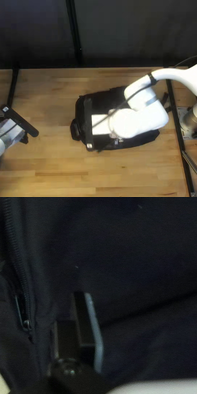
How much distance separates the camera from point <154, 278>? Roughly is fine. Approximately 13in.
Which one is closer to the lens, point <48, 376> or point <185, 201>, in this image? Point <48, 376>.
Depth of point <82, 340> from the viewer? Roughly is fine. Approximately 5in.
What is the true 3D distance from point <154, 278> to point <83, 268>? Roughly is fine. Approximately 3in.
Point <83, 268> vs point <132, 309>, which is nearer the lens? Point <83, 268>.
Tell me how far it is between point <132, 309> and point <48, 376>. Roughly is fine. Approximately 9in.
